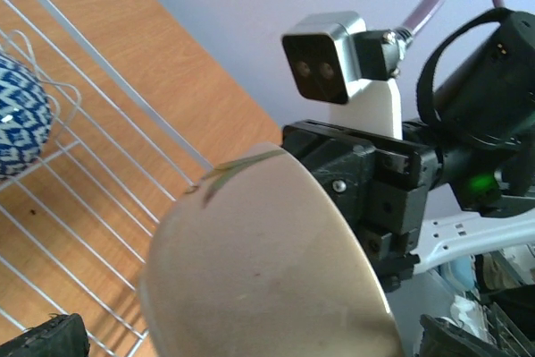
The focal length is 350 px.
The gap between the jaw tips and the speckled beige bowl near (273,333) is about 8mm.
To line the gripper up with the blue patterned bowl near (8,116), it needs to move 183mm to the left.
The remaining forward travel before the fingers are even with the blue patterned bowl near (8,116) is 192mm.
